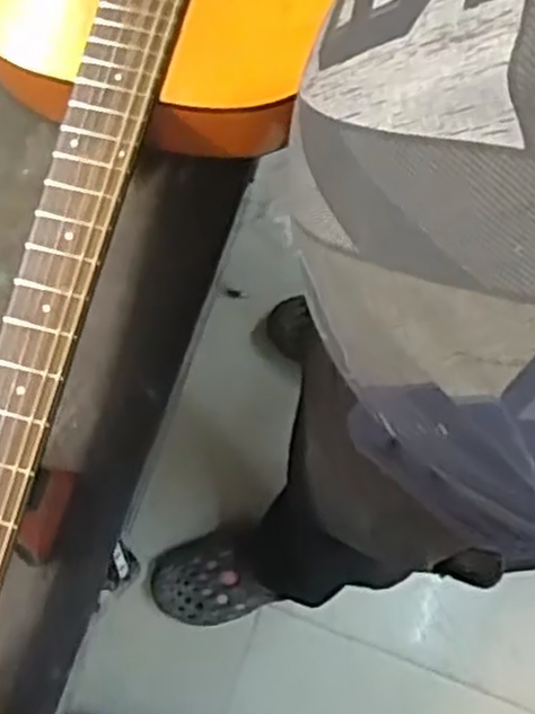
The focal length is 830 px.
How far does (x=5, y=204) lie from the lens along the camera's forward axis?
2.055ft

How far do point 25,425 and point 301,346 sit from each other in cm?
84.9

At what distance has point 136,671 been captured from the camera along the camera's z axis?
133.6 cm

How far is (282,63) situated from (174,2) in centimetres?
8.5

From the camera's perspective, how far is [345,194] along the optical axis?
0.335 m

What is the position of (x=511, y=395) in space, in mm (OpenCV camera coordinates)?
(78, 11, 280)

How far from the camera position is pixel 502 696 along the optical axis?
1.329 m

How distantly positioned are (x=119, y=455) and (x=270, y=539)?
0.664 meters

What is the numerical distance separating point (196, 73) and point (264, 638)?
1059mm

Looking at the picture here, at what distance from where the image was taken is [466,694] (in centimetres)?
134.3

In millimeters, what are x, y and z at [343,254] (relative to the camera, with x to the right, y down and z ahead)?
(30, -43, 344)

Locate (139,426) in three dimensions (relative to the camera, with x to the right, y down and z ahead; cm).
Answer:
(-10.3, 5.3, 66.3)

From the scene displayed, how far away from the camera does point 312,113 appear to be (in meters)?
0.363

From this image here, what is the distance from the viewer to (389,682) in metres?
1.356

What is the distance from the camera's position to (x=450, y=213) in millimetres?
287

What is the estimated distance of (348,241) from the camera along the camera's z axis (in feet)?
1.112

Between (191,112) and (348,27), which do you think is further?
(191,112)

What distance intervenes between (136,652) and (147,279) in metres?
0.875

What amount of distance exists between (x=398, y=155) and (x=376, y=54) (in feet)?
0.140
